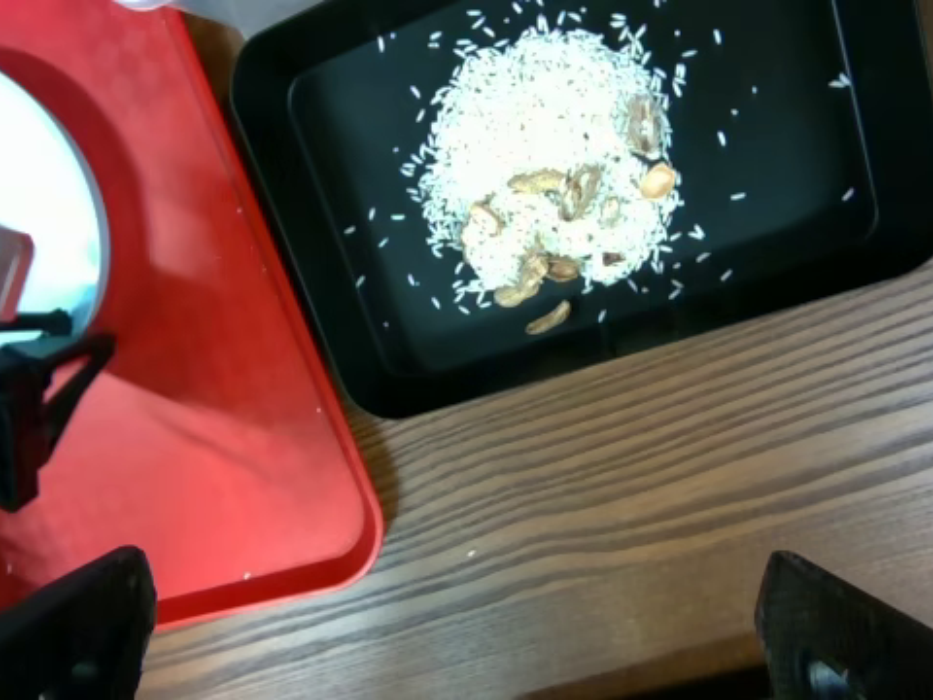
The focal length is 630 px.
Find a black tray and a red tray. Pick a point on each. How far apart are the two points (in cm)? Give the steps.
Black tray: pixel (821, 139), depth: about 28.0 cm
Red tray: pixel (203, 469), depth: about 37.8 cm
Offset across the image: about 35.6 cm
Depth offset = 37.8 - 28.0 = 9.8 cm
Total distance = sqrt(offset across the image^2 + depth offset^2) = sqrt(35.6^2 + 9.8^2) = 36.9 cm
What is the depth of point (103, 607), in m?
0.08
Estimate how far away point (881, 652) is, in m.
0.07
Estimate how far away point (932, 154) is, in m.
0.25
